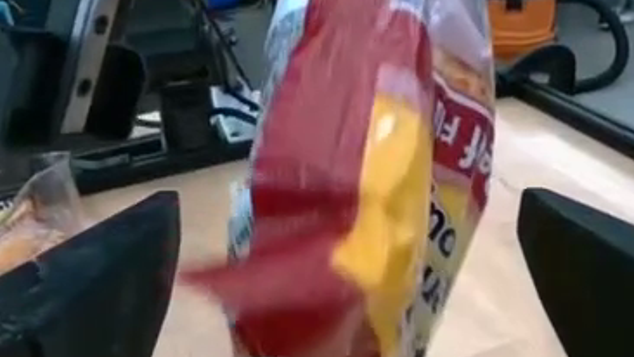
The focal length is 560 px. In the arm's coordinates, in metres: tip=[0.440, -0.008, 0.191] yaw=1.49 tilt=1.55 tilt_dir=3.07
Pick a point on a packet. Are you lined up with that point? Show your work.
Packet: pixel (362, 196)
Where the gripper would land if lowered straight down: (348, 210)
Offset right in the image ≈ 0.001 m
Offset up in the image ≈ -0.026 m (measured in the arm's xy plane; from this camera angle, the point appears above the landing spot)
Image right, in the arm's axes = (cos(yaw), sin(yaw)) = (cos(1.49), sin(1.49)) = (0.081, 0.997)
Image up, in the arm's axes = (-sin(yaw), cos(yaw)) = (-0.997, 0.081)
Move = offset right × image right + offset up × image up = 0.001 × (0.081, 0.997) + (-0.026) × (-0.997, 0.081) = (0.026, -0.001) m
Goal = tip + move = (0.440, -0.008) + (0.026, -0.001) = (0.466, -0.009) m
Length of the move = √(0.026² + (-0.001)²) = 0.026 m
Lined up (within 0.02 m)? 0.026 ≥ 0.02, so no
